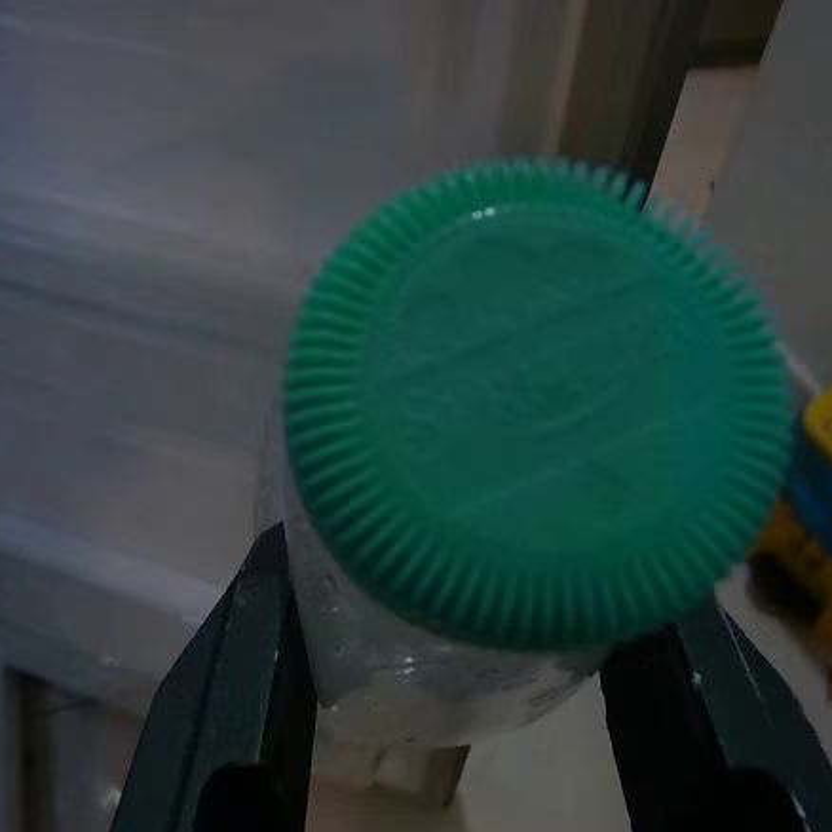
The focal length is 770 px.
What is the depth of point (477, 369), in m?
0.063
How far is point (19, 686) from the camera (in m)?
0.892
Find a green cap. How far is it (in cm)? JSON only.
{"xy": [542, 396], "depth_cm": 6.3}
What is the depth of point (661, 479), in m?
0.061
